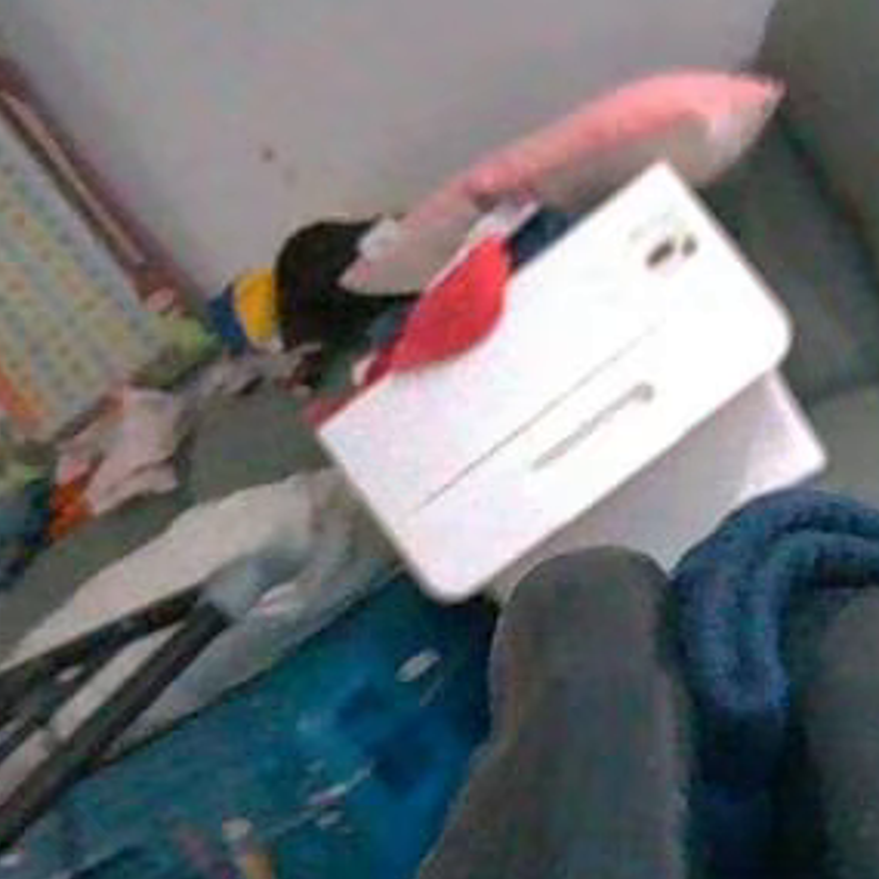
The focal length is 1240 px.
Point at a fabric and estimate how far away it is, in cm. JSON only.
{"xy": [695, 118], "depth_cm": 107.2}
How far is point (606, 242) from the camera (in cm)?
102.4
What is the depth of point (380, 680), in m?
1.040
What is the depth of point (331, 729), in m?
0.984
